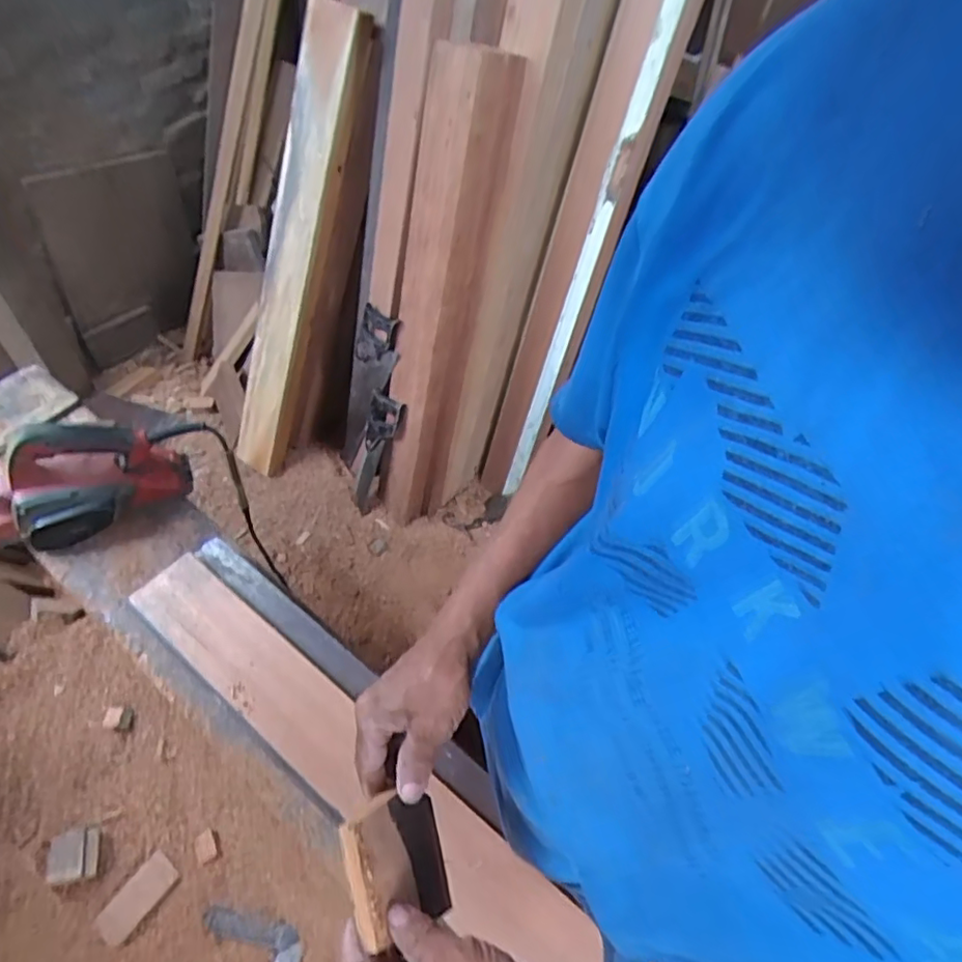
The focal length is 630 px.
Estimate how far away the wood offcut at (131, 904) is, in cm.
83.7
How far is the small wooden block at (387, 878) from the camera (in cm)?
44.6
